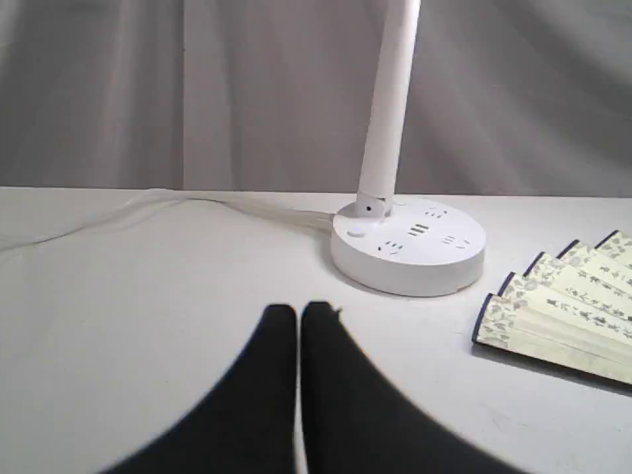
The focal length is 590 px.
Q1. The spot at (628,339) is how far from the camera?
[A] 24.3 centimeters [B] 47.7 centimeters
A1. B

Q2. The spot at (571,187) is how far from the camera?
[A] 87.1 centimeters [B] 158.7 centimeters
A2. B

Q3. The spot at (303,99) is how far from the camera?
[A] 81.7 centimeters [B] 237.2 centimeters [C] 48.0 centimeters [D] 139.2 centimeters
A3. D

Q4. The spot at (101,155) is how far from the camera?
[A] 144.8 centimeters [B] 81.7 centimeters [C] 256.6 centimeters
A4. A

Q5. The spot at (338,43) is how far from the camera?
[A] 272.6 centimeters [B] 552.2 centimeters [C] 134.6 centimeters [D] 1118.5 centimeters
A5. C

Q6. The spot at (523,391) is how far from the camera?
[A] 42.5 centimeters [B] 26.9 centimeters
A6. A

